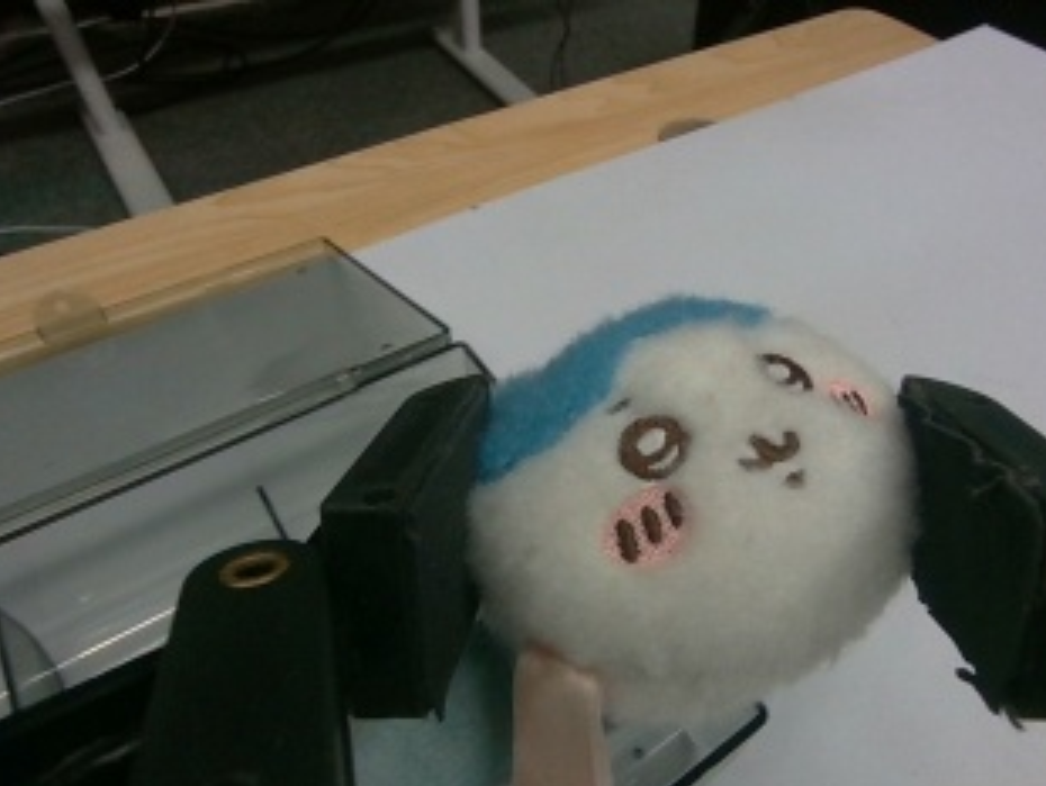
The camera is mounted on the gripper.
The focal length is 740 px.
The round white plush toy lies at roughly 7.2 centimetres from the camera.
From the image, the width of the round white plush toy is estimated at 4.8 centimetres.
